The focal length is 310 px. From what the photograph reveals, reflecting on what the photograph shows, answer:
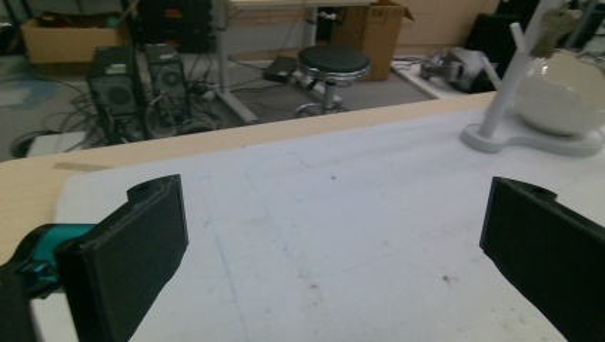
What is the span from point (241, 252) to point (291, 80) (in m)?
2.092

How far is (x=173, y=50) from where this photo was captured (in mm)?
1585

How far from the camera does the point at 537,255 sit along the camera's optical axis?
2.99 inches

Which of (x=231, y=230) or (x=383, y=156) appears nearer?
(x=231, y=230)

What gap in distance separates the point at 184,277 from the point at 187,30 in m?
2.618

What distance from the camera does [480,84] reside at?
219.6 cm

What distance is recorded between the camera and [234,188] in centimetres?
33.4

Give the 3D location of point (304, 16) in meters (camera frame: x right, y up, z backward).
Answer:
(0.012, 0.943, -1.878)

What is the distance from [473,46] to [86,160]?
126.94 inches

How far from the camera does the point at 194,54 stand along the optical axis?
2523mm

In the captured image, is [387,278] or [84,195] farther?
[84,195]

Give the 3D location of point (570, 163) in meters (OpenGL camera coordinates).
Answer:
(0.378, 0.011, -0.434)

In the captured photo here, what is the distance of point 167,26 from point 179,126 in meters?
1.238

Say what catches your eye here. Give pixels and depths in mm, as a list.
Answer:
- bowl (564, 97): 419 mm
- post (502, 86): 407 mm

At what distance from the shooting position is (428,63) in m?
2.419

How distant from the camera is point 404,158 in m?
0.408

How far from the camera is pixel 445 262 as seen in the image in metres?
0.279

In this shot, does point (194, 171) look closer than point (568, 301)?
No
